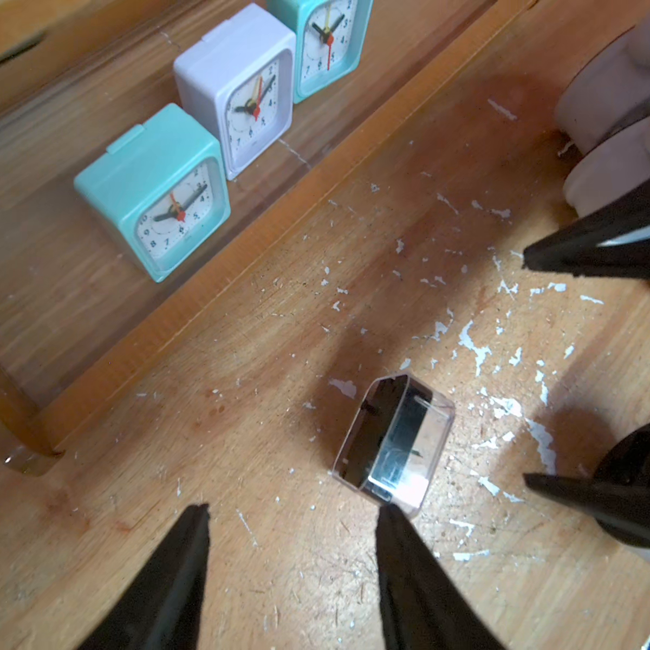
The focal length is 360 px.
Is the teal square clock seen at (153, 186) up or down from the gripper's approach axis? Up
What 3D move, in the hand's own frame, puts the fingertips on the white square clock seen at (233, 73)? Left by 2.6 centimetres / up by 10.6 centimetres / forward by 14.6 centimetres
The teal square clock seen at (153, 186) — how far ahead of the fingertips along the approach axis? 10.2 centimetres
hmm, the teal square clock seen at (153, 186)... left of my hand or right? Left
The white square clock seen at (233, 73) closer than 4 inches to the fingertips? No
